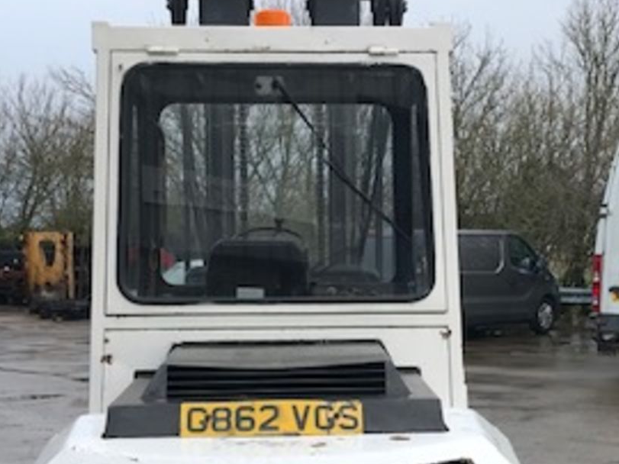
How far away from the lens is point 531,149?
83.9 feet

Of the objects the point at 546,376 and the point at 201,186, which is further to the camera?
the point at 546,376

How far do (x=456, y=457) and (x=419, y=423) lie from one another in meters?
0.24

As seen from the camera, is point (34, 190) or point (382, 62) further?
point (34, 190)

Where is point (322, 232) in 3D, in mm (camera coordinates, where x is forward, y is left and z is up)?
(4348, -49, -3)

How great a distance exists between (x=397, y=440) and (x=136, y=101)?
1691mm

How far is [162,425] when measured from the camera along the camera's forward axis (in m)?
3.43

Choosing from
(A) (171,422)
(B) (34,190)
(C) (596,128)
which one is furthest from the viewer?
(B) (34,190)

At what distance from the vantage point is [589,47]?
25.8m

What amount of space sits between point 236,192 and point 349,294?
1.92ft

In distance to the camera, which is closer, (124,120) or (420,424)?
(420,424)

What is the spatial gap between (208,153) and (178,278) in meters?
0.48

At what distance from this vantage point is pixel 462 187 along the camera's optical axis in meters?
25.9

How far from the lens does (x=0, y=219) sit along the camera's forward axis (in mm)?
38271

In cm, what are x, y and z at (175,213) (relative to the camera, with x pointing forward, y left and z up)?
(437, 49, 7)

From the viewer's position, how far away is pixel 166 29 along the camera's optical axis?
4267 millimetres

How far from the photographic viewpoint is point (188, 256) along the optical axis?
14.2 ft

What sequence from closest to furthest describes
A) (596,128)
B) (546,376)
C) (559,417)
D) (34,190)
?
1. (559,417)
2. (546,376)
3. (596,128)
4. (34,190)

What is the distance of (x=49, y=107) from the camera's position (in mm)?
40004

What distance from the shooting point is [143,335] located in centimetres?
422

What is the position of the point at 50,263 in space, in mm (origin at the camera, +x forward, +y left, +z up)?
(29925, 6560, -831)

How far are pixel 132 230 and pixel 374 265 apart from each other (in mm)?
895

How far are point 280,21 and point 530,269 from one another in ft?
56.4
